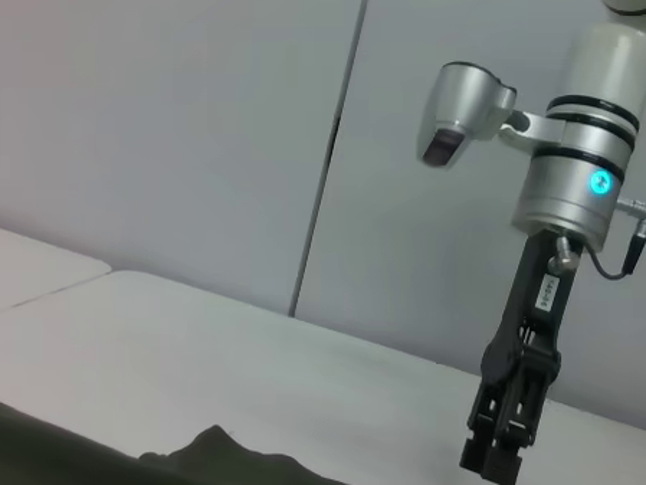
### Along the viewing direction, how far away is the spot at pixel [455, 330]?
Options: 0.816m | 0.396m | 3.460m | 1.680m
0.816m

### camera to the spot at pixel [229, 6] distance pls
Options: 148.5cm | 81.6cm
81.6cm

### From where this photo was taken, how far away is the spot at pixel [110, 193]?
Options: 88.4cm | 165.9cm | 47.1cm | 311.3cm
88.4cm

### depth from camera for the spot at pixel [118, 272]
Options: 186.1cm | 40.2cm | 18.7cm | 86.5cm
86.5cm

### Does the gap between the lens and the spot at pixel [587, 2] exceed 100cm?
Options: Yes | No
No

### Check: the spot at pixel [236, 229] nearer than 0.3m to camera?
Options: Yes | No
No

